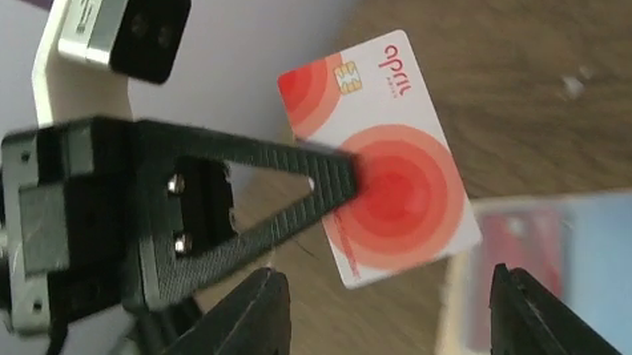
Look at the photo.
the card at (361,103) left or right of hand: left
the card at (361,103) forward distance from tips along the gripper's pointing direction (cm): 10.8
